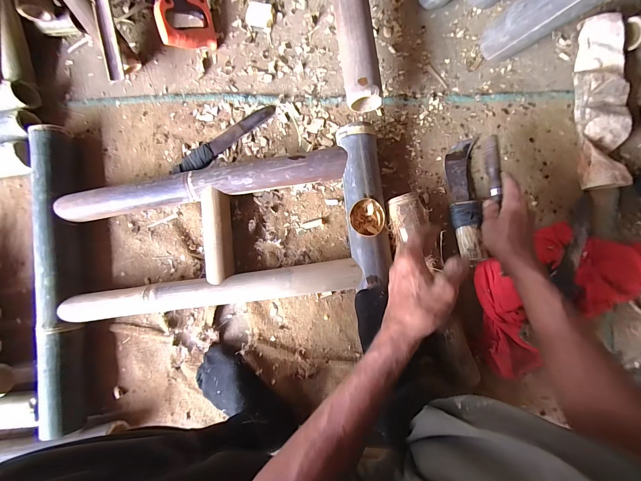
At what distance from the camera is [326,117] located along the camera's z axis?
614mm

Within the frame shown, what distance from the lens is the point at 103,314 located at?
565mm

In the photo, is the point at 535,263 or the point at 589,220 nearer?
the point at 535,263

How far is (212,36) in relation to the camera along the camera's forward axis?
24.61 inches

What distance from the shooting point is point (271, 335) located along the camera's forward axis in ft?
1.979

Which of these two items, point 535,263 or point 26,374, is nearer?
point 535,263

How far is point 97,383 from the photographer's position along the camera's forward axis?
629mm

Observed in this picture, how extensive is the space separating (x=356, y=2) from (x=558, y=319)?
0.576m

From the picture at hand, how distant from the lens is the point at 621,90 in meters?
0.508

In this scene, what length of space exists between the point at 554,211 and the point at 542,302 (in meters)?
0.267

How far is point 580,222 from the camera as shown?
21.29 inches

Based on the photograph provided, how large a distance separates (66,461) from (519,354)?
67.6 centimetres

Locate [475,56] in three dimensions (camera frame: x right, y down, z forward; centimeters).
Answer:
(30.9, -36.5, 58.7)

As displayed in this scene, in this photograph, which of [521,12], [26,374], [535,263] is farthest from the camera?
[26,374]

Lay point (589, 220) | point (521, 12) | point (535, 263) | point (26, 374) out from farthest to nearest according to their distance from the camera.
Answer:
point (26, 374) → point (589, 220) → point (521, 12) → point (535, 263)

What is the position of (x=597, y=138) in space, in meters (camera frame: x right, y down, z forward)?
(0.495, -0.181, 0.527)

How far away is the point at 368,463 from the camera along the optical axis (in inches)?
15.11

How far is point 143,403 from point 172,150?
54.1 centimetres

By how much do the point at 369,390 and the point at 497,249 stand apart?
29.7 centimetres

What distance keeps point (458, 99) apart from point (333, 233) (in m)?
0.365

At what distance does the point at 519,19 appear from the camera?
0.488 m

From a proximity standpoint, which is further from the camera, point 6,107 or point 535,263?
point 6,107

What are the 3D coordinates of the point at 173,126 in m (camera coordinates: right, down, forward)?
(-0.320, -0.248, 0.645)
